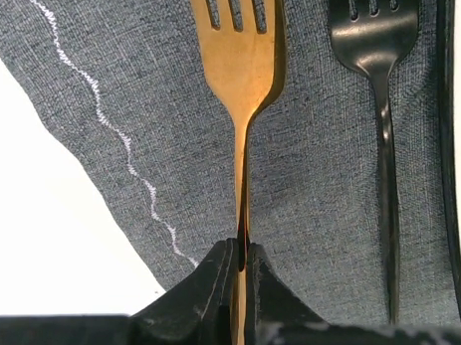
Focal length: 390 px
The camera depth at the dark fork at pixel [369, 42] is 0.122 m.
Counting only the direction the gripper points, the gold fork at pixel [244, 60] is ahead of the jaw tips by 0.011 m.
To line the gripper up with the dark fork at pixel [369, 42], it needs to move 0.040 m to the right.
